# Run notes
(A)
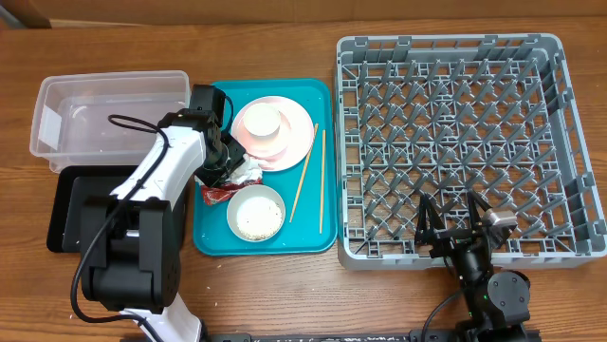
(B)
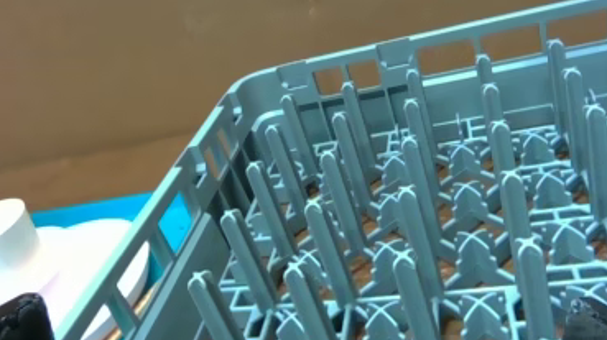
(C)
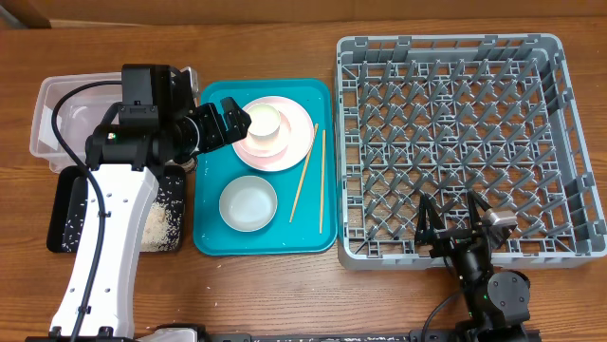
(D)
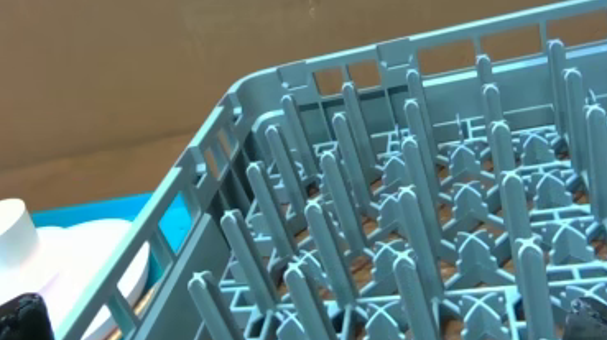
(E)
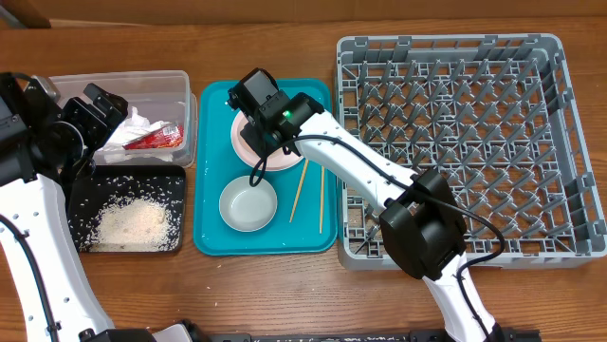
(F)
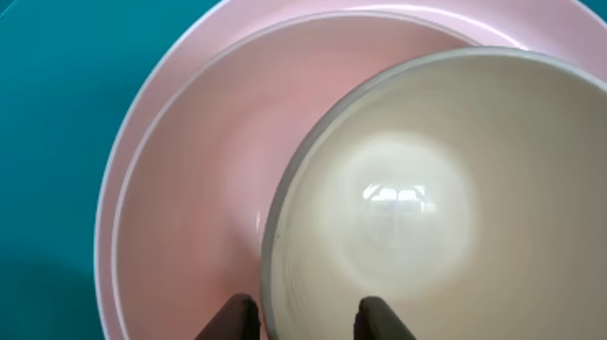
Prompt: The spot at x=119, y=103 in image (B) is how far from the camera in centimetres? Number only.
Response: 71.4

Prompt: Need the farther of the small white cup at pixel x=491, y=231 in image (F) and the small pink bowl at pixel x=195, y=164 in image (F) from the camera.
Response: small pink bowl

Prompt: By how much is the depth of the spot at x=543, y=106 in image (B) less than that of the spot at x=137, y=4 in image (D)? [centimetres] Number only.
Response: 18.8

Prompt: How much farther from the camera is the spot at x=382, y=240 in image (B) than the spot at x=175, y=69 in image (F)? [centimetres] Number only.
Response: 22.5

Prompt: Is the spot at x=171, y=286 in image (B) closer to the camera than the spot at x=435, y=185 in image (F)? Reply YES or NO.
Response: NO

